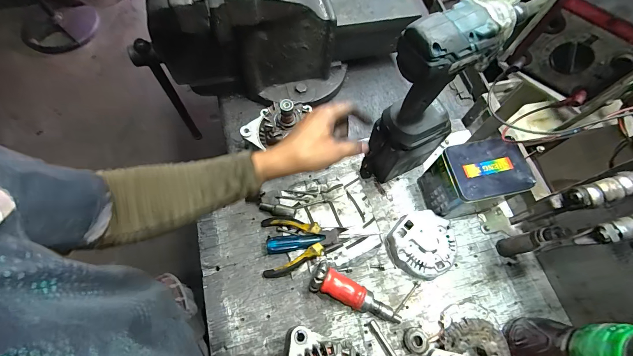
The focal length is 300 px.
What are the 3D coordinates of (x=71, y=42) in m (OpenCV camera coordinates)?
(-1.496, -0.831, 1.821)

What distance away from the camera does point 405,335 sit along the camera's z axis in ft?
1.549

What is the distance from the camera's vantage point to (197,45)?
20.65 inches

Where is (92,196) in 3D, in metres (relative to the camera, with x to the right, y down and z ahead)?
(-0.233, 0.019, 0.310)

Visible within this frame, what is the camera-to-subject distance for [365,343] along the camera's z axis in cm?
47.4

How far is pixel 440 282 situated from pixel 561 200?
0.252m

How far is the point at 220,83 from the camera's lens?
622mm

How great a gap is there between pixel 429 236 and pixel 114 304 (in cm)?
44.9

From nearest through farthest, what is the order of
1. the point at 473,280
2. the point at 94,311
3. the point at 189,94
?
1. the point at 94,311
2. the point at 473,280
3. the point at 189,94

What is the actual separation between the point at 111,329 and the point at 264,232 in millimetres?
290

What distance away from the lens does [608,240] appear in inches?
11.38

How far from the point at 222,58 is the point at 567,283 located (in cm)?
70.7

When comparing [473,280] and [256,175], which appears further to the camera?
[473,280]

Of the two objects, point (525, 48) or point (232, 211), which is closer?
point (525, 48)

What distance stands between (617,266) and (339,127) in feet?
1.398

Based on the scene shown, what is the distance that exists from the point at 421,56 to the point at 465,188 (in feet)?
0.778

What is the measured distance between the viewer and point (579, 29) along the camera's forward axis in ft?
1.056

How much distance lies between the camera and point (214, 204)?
1.248ft

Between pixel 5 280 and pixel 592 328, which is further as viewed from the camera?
pixel 592 328

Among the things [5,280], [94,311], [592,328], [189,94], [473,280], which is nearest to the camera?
[5,280]

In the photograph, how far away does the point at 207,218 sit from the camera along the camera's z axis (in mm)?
543

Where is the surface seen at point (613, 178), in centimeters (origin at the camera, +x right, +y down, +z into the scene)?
(31.4, 0.1, 31.4)

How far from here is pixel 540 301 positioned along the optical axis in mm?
511
